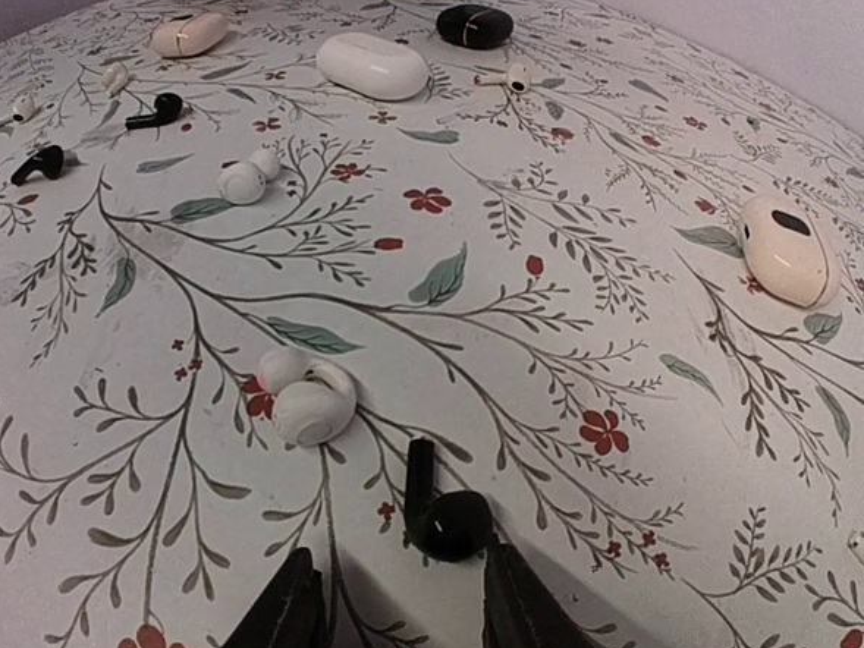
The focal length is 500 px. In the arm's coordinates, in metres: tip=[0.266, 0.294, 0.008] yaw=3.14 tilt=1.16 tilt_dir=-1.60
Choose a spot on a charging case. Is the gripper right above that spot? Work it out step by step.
Charging case: at (367, 65)
Where the gripper would land: (401, 574)
Gap right in the image ≈ -0.012 m
Gap up in the image ≈ 0.219 m
Image right, in the arm's axes = (cos(yaw), sin(yaw)) = (cos(3.14), sin(3.14)) = (-1.000, 0.002)
Image up, in the arm's axes = (-sin(yaw), cos(yaw)) = (-0.002, -1.000)
Move = gap right × image right + gap up × image up = -0.012 × (-1.000, 0.002) + 0.219 × (-0.002, -1.000) = (0.012, -0.219) m
New position = tip + move = (0.266, 0.294) + (0.012, -0.219) = (0.278, 0.075) m
Distance to move = √(0.012² + (-0.219)²) = 0.219 m
Lined up (within 0.02 m)? 0.219 ≥ 0.02, so no
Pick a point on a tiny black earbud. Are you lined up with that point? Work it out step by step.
Tiny black earbud: at (167, 103)
Where the gripper would land: (401, 574)
Gap right in the image ≈ -0.112 m
Gap up in the image ≈ 0.202 m
Image right, in the arm's axes = (cos(yaw), sin(yaw)) = (cos(3.14), sin(3.14)) = (-1.000, 0.002)
Image up, in the arm's axes = (-sin(yaw), cos(yaw)) = (-0.002, -1.000)
Move = gap right × image right + gap up × image up = -0.112 × (-1.000, 0.002) + 0.202 × (-0.002, -1.000) = (0.112, -0.202) m
New position = tip + move = (0.266, 0.294) + (0.112, -0.202) = (0.378, 0.092) m
Distance to move = √(0.112² + (-0.202)²) = 0.231 m
Lined up (within 0.02 m)? 0.231 ≥ 0.02, so no
